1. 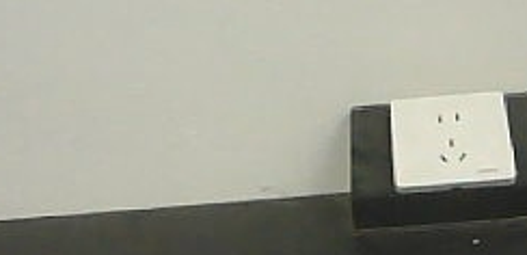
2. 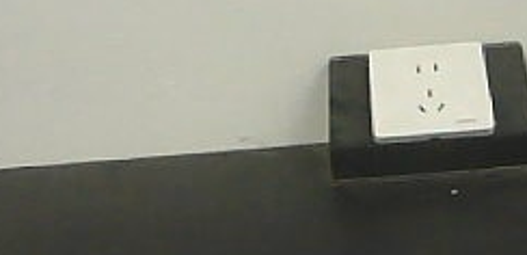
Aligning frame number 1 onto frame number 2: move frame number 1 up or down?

up

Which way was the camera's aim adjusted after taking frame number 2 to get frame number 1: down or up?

up

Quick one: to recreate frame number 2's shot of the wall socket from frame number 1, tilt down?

yes

